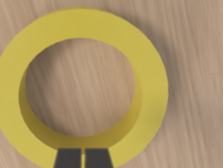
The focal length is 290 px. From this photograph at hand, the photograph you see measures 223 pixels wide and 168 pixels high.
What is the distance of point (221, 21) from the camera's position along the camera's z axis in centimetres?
19.5

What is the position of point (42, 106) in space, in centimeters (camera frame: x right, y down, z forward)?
(-4.8, 1.6, 19.8)

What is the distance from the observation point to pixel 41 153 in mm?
183

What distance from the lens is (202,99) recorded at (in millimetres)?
211

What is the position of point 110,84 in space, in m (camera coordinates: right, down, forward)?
(-0.001, 0.001, 0.199)

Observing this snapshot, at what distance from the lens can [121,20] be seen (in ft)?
0.535

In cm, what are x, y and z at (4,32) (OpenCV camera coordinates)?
(-6.9, -3.3, 18.0)

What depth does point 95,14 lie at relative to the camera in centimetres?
16.0

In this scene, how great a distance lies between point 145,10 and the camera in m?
0.187

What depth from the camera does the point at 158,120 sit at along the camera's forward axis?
0.607 ft

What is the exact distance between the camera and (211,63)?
203mm

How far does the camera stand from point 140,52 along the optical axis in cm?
17.0
